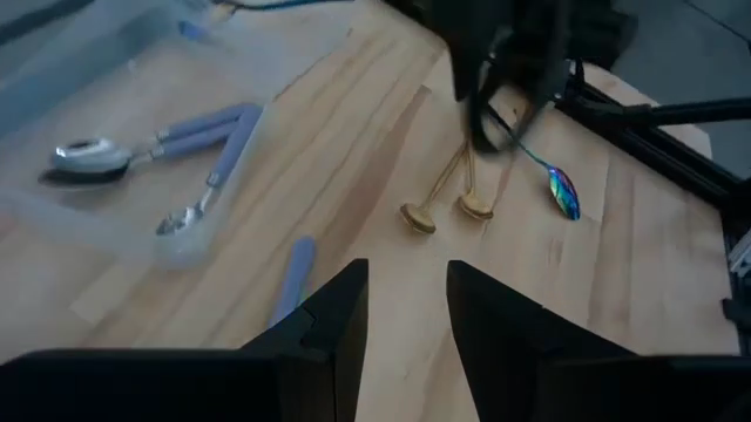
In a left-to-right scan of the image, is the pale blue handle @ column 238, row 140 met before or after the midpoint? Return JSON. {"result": "before"}
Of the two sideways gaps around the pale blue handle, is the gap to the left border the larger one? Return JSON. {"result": "no"}
